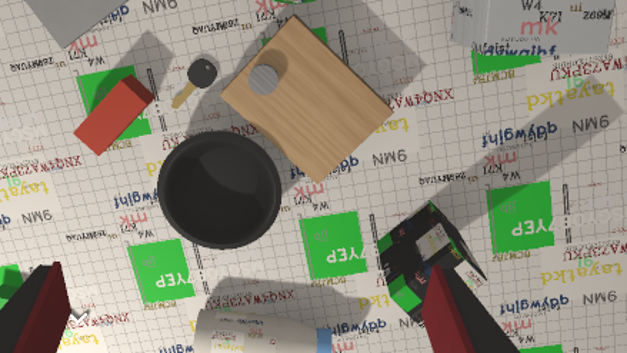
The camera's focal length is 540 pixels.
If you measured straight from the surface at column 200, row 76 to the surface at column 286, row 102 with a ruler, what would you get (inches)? 3 in
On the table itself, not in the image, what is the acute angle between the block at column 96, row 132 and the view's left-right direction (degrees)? 44°
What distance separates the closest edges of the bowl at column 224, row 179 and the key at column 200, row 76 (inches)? 1 in
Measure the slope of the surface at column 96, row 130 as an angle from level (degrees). 0°
